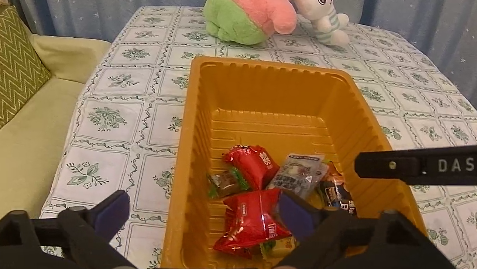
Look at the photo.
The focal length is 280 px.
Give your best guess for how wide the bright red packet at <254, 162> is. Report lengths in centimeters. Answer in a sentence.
The width across the bright red packet at <254, 162> works out to 4.9 cm.
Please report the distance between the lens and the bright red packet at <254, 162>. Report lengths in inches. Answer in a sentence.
Along the camera's viewing axis, the bright red packet at <254, 162> is 10.0 in out.
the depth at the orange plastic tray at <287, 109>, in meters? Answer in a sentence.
From the viewpoint of this photo, the orange plastic tray at <287, 109> is 0.357 m away.
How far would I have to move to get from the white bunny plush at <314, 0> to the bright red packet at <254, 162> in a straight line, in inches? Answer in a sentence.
The Euclidean distance from the white bunny plush at <314, 0> to the bright red packet at <254, 162> measures 14.7 in.
